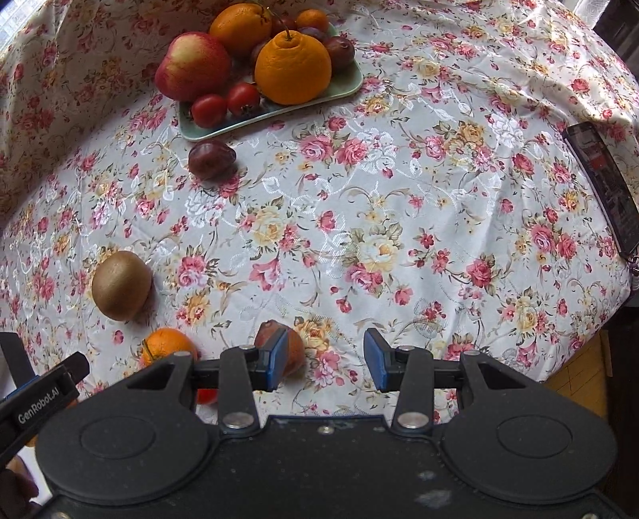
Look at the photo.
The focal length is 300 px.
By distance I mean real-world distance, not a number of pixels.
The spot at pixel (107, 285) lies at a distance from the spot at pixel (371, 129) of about 25.6 centimeters.
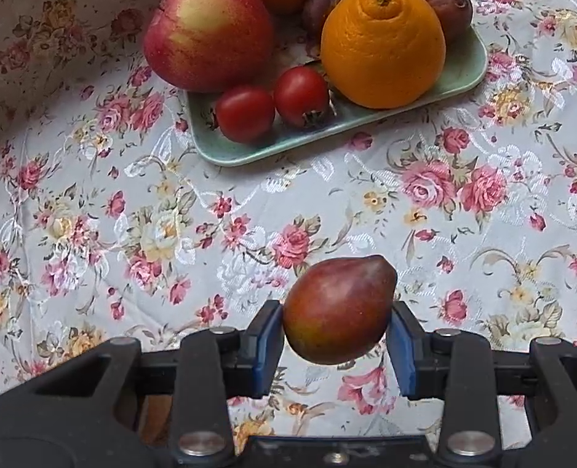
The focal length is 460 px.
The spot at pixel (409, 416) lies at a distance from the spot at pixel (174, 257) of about 15.5 centimeters.
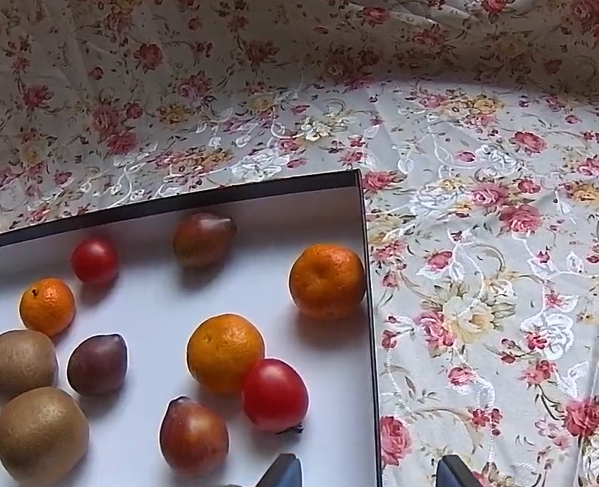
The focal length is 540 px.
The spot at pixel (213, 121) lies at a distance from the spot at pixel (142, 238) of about 17.1 centimeters.
